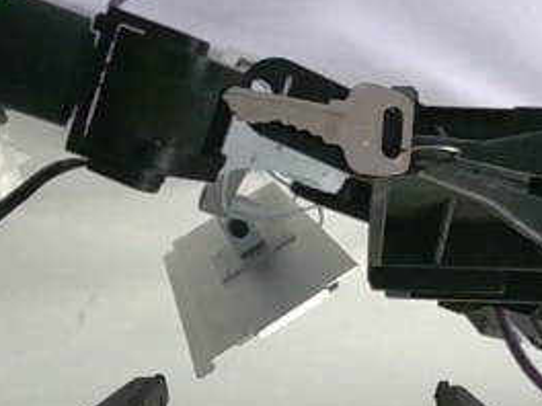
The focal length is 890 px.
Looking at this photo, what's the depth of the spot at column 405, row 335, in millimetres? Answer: 1737 mm
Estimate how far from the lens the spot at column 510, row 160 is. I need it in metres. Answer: 0.281 m
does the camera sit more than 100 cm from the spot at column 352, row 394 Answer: yes
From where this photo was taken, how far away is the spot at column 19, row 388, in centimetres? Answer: 221.5 cm
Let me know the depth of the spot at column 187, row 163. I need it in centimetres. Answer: 49.7 cm
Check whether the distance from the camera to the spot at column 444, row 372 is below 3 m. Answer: yes
